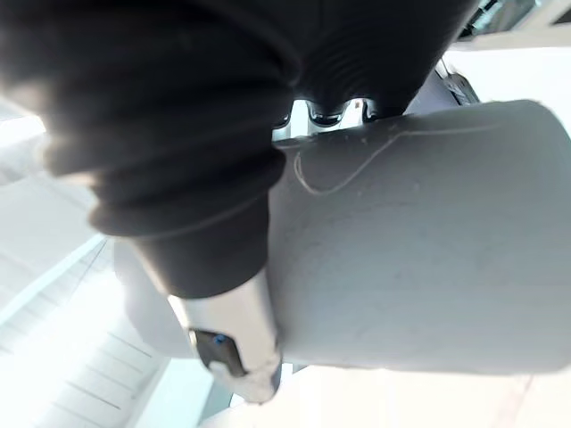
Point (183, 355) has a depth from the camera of 0.095 m.
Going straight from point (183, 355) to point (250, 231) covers 0.061 m.
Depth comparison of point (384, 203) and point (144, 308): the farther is point (144, 308).
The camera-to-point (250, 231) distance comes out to 0.063 m.
